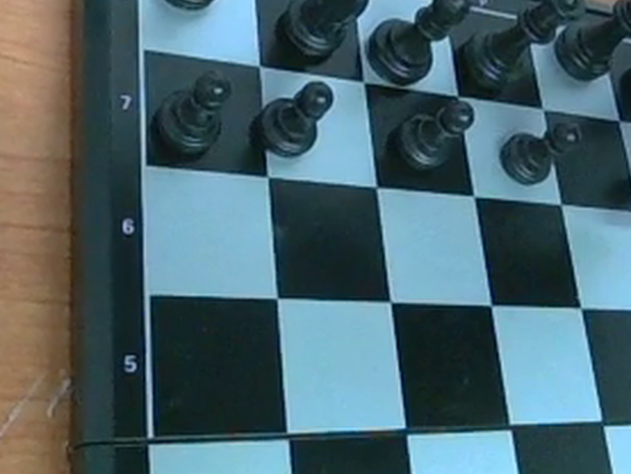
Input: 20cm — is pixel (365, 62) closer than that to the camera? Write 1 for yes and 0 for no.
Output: 0
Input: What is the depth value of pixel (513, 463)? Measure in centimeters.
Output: I'd estimate 23.0cm.
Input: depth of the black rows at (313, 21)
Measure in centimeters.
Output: I'd say 23.5cm.
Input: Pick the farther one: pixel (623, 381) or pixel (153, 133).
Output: Pixel (623, 381) sits farther back.
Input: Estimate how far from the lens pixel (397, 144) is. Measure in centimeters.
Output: Approximately 24.4cm.
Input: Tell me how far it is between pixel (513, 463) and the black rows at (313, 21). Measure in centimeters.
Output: About 12.6cm.
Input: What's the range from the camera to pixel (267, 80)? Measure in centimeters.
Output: Pixel (267, 80) sits about 23.4cm away.
